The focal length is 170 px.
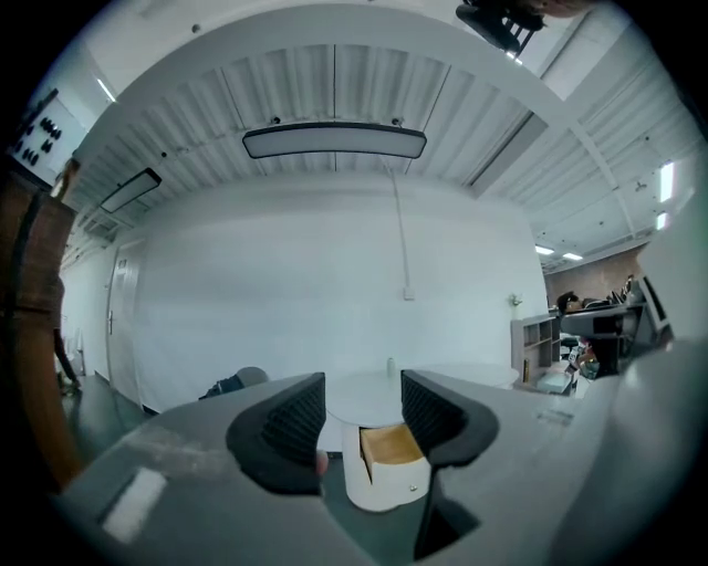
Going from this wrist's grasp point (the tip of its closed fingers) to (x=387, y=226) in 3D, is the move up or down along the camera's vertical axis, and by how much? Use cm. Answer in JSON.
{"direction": "up", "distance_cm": 58.0}

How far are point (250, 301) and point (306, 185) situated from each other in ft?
3.787

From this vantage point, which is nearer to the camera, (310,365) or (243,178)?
(310,365)

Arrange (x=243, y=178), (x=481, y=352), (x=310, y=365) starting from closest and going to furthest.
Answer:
(x=310, y=365), (x=481, y=352), (x=243, y=178)

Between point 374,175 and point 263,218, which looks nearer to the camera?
point 263,218

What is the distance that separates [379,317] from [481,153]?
5.966 feet

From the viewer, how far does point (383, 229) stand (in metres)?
1.359

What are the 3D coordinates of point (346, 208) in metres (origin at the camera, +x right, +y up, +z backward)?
(-0.101, 0.690, -1.372)

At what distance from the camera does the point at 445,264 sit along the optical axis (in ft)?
4.430

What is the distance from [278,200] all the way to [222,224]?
57.9 cm

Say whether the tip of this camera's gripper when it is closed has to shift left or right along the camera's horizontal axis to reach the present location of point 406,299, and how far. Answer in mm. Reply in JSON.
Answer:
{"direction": "right", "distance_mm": 364}

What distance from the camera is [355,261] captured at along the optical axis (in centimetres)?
128.4

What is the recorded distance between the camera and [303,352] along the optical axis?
1.127 meters

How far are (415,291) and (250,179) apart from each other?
1.942 meters

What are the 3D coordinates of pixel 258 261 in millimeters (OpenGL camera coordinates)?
(-808, 209, -1222)

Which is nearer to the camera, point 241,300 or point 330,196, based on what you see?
point 241,300

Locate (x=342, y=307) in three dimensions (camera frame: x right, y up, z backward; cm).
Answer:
(-11.7, -15.2, -121.0)

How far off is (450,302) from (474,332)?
0.356 meters

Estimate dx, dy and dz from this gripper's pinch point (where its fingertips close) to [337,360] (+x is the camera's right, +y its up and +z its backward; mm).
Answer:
(-154, -477, -1025)

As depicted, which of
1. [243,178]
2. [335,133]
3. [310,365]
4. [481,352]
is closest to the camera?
[335,133]

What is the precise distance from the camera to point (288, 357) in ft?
3.640

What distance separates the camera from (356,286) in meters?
1.247

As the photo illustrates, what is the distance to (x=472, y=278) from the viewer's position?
1353 mm

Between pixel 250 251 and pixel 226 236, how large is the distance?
336 mm

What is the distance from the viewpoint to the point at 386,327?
1.208 m

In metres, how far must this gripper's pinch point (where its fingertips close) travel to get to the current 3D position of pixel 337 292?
1.130

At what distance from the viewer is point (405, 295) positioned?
4.099ft
